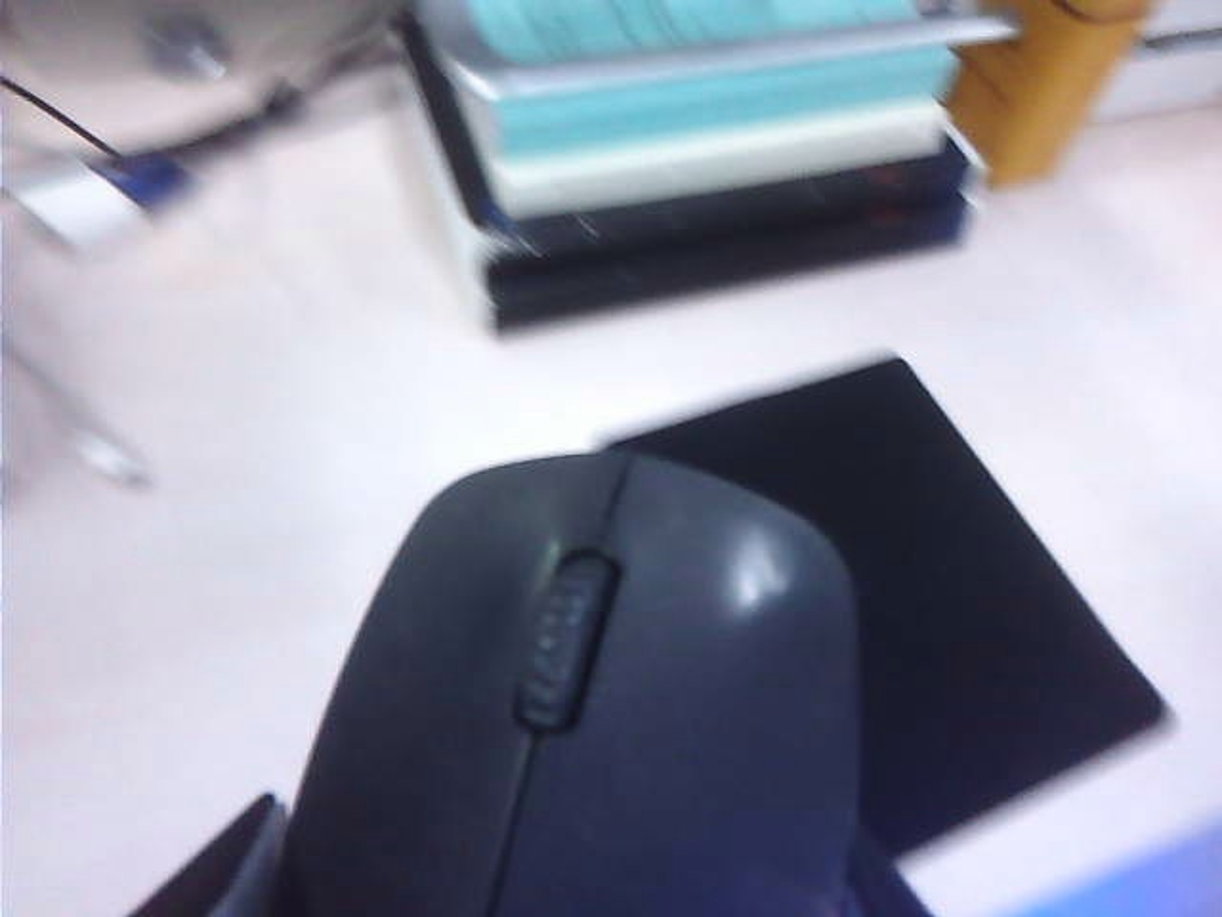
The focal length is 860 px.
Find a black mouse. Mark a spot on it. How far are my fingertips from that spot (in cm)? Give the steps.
Where the fingertips would meet: pixel (542, 808), depth ≈ 9.5 cm
Black mouse: pixel (592, 715), depth ≈ 8.5 cm
Ahead = object depth − fingertip depth = 8.5 − 9.5 = -1.0 cm
Right of the fingertips ≈ 0.6 cm
Down from the fingertips ≈ -1.3 cm
Straight-line distance = √(ahead² + right² + down²) = √((-1.0)² + 0.6² + (-1.3)²) = 1.7 cm
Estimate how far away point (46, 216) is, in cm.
44.6
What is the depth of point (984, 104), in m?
0.541
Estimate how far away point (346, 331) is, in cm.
44.1
